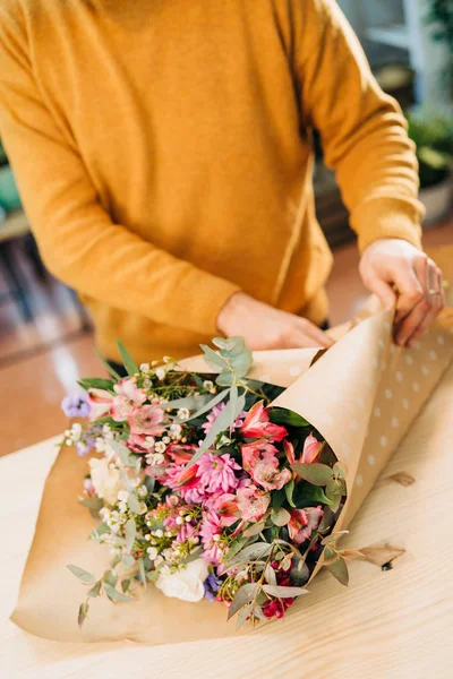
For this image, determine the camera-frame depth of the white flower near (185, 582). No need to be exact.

Around 1085 mm.

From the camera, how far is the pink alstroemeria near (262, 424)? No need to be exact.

Somewhere near 1057 mm.

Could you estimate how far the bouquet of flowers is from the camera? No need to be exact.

Depth: 1074 mm.

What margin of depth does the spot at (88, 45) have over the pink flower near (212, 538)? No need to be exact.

About 281 mm further away.

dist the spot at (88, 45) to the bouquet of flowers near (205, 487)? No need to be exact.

That's roughly 660 mm.

